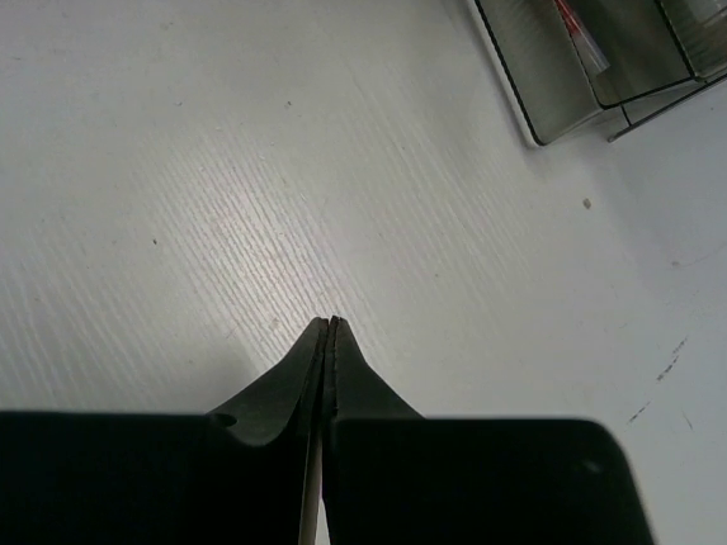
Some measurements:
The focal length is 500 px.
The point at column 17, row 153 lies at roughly 21.1 cm from the camera.
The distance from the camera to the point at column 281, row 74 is 25.7 cm.
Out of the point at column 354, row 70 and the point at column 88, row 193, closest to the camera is the point at column 88, row 193.
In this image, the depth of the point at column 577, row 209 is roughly 30.2 cm.
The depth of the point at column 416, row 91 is 28.1 cm.
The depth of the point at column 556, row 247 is 29.2 cm.
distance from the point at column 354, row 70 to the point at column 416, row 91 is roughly 3.7 cm
